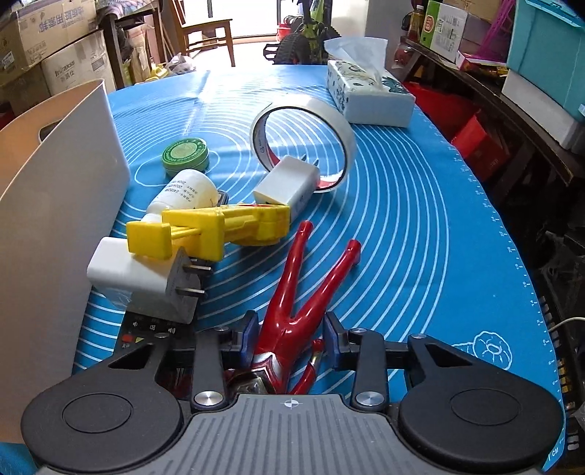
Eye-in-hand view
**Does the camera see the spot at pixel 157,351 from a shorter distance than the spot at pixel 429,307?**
yes

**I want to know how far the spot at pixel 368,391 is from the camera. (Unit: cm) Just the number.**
6.1

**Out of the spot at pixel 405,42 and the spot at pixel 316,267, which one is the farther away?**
spot at pixel 405,42

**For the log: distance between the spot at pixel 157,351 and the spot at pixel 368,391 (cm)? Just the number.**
6.3

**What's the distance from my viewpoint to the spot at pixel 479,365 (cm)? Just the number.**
6.1

